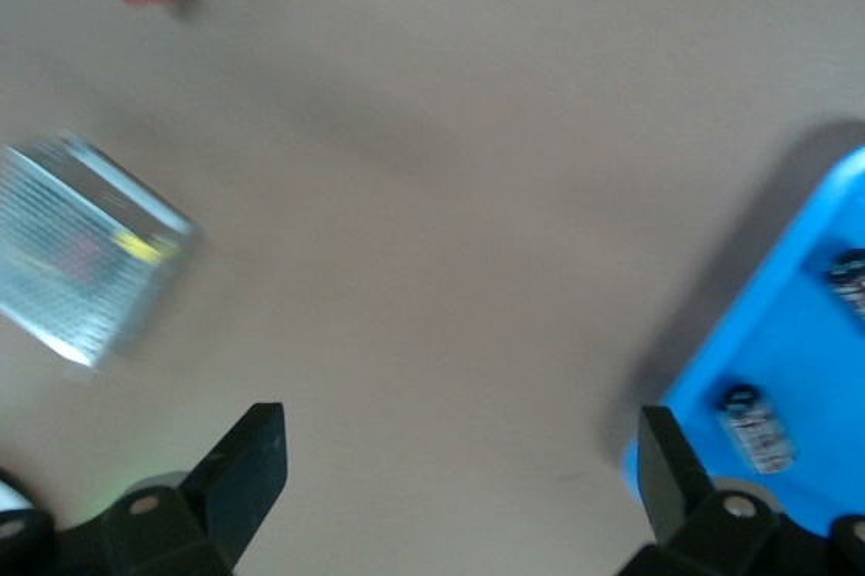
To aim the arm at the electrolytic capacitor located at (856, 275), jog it 20.3 cm right and 1.4 cm up.
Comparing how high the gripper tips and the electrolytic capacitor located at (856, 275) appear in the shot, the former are lower.
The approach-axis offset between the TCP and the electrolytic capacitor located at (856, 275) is 15.8 cm.
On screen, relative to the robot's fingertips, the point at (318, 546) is lower.
